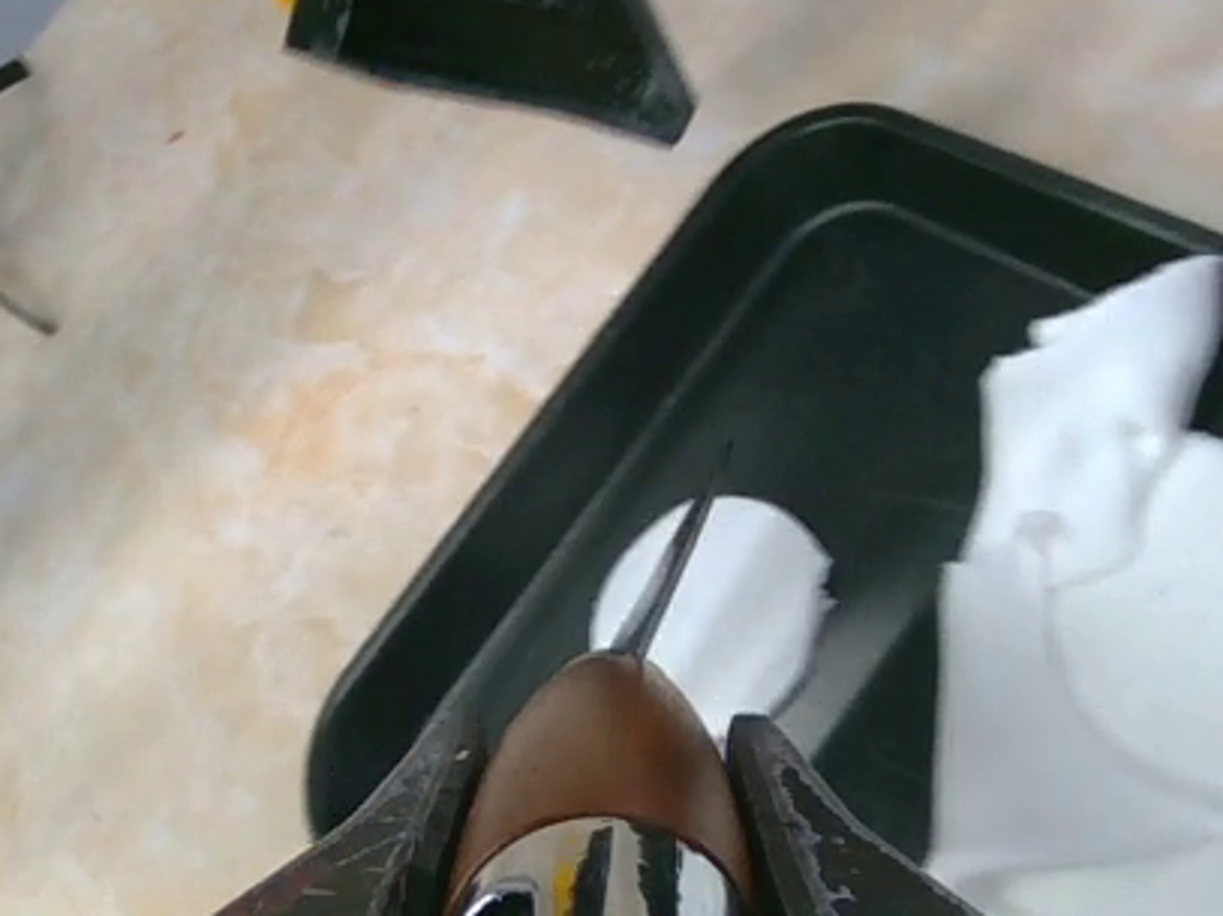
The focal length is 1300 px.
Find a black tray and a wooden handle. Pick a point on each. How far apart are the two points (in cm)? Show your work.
Black tray: at (875, 253), depth ~ 34.2 cm
Wooden handle: at (608, 752), depth ~ 11.7 cm
Gap across the image ~ 11.7 cm
Depth gap = 34.2 - 11.7 = 22.5 cm
Total distance = sqrt(gap across the image**2 + depth gap**2) = sqrt(11.7**2 + 22.5**2) = 25.4 cm
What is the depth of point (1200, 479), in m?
0.265
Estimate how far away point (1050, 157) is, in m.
0.326
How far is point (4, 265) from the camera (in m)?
0.581
